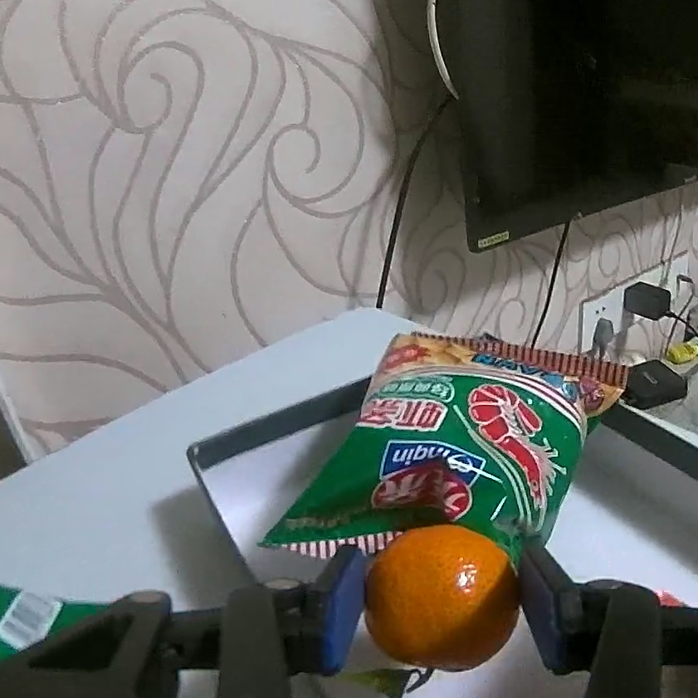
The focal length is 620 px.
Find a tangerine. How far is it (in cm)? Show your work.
Pixel: (444, 592)
Edge pixels: (440, 668), (444, 524)
Size in pixels = sqrt((444 - 440)^2 + (668 - 524)^2) = 144 px
Real size: about 3.5 cm
Depth = focal length * real size / size in pixels = 620 * 3.5 / 144 = 15.1 cm
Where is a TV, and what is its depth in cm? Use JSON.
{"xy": [610, 41], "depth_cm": 60.6}
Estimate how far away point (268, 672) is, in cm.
7.4
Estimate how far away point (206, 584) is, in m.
0.247
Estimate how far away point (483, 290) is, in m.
0.739
